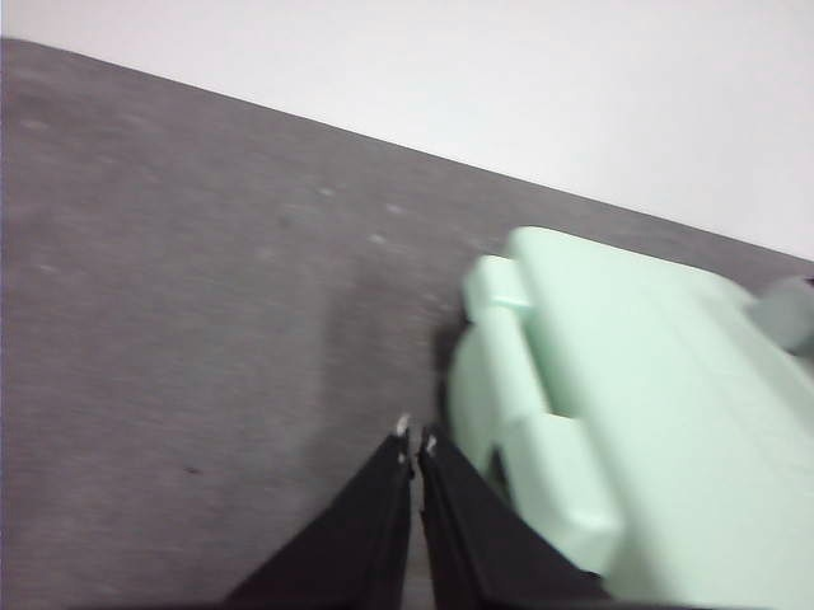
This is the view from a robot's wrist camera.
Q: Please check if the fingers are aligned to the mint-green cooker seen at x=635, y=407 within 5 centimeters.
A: no
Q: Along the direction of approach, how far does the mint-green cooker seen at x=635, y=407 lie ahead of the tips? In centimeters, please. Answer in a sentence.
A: Measured along the approach axis, the fingertips are short of the mint-green cooker seen at x=635, y=407 by 8.8 centimeters.
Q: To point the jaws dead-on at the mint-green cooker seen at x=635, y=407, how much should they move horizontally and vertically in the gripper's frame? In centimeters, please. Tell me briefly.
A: Shift 8.2 centimeters to the right and 4.3 centimeters down.
